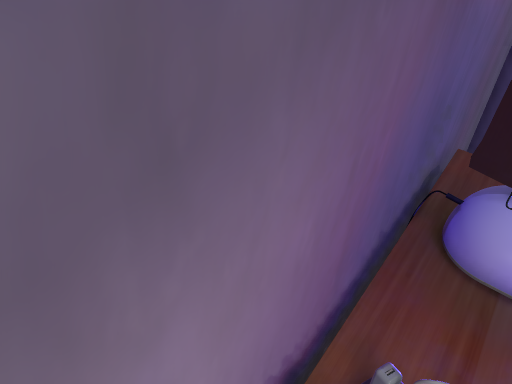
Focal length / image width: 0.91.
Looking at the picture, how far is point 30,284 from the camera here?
15.8 centimetres

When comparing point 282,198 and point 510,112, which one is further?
point 510,112

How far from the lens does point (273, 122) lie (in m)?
0.265

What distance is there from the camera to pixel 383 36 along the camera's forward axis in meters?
0.370

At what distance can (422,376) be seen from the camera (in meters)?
0.623

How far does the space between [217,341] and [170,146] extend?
188 mm

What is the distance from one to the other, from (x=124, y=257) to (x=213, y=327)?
0.449ft

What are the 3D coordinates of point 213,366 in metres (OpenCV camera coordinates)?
(-0.032, 0.129, 0.346)

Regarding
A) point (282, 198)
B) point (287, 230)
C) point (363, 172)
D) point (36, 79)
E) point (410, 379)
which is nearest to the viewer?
point (36, 79)

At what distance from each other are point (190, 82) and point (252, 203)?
0.114m

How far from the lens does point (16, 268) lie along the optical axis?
15.0 centimetres

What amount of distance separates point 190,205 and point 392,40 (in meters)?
0.262

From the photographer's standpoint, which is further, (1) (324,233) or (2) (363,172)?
(2) (363,172)

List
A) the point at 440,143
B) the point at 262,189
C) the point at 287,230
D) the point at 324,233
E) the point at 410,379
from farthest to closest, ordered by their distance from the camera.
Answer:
the point at 440,143 > the point at 410,379 > the point at 324,233 > the point at 287,230 > the point at 262,189

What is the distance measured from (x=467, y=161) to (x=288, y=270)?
2.756 ft

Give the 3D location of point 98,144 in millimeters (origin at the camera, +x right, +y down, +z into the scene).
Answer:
(-53, -16, 158)

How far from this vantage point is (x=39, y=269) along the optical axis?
0.158 metres

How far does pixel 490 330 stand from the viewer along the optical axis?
696 millimetres

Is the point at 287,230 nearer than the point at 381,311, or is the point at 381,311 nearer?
the point at 287,230

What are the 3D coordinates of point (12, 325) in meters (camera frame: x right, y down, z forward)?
(-0.082, 0.045, 0.158)

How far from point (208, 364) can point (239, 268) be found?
80mm

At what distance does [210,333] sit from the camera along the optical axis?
314 mm

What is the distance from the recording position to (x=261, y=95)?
9.46 inches
